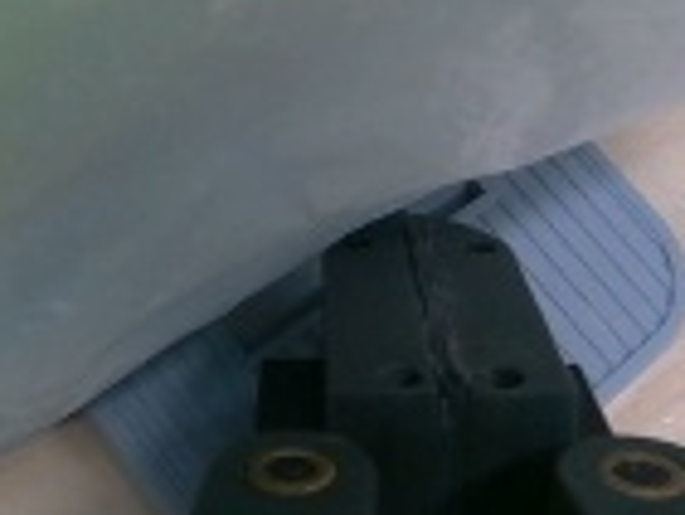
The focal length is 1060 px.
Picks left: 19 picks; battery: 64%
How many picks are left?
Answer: There are 19 picks left.
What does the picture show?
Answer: A blurry close-up shows a dark gripper at the bottom, with a large grey surface partly covering a ribbed blue-grey item on a beige surface.
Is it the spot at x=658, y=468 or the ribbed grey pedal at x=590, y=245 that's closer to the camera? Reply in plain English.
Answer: Checking the spot at x=658, y=468 against the ribbed grey pedal at x=590, y=245, the one with less depth is the spot at x=658, y=468.
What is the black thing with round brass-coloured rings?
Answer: It looks like part of the robot's gripper.
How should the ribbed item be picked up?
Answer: Clear whatever covers it first, then grip it gently by its exposed rounded edge.
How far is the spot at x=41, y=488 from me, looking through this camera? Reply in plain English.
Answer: The range from the camera to the spot at x=41, y=488 is 10.2 centimetres.
